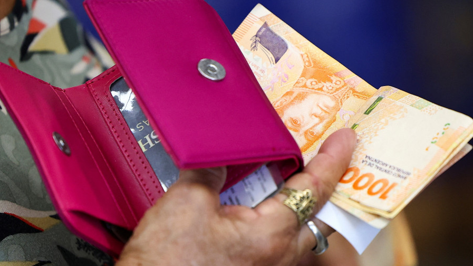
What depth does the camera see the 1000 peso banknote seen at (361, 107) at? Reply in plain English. The camera depth at the 1000 peso banknote seen at (361, 107) is 37.5 cm.
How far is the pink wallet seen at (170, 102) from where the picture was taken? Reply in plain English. The camera is separated from the pink wallet seen at (170, 102) by 29.6 cm.
